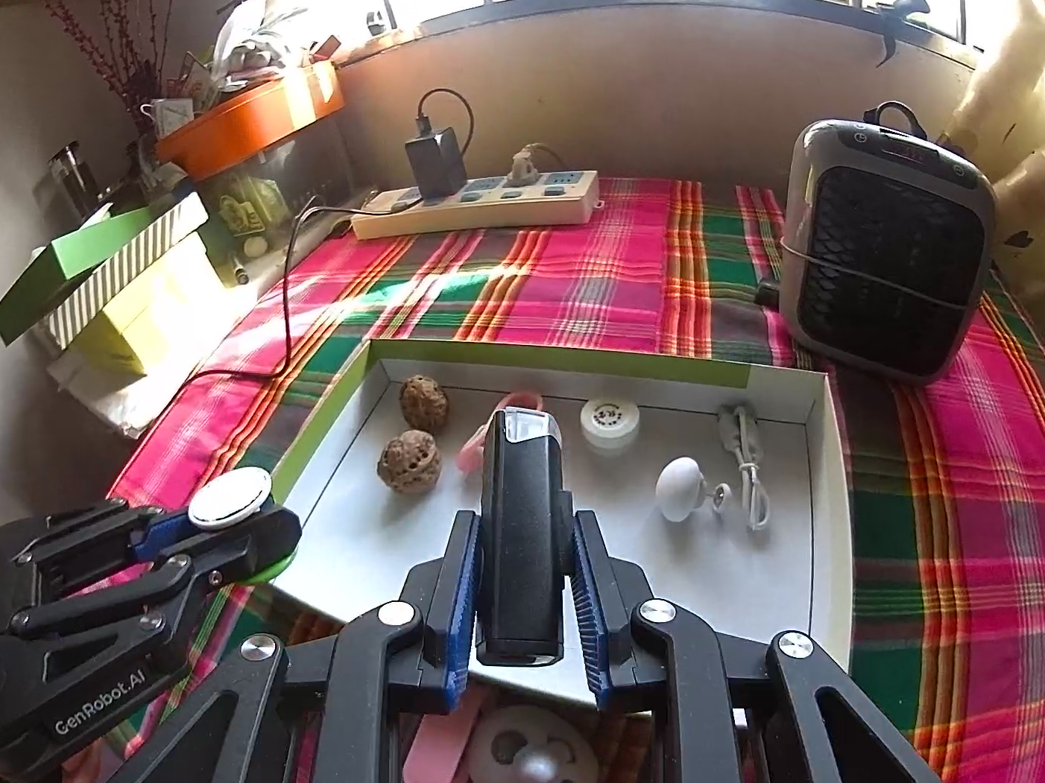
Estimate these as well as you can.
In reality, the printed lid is 2.6 cm wide.
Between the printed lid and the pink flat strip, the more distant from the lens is the printed lid.
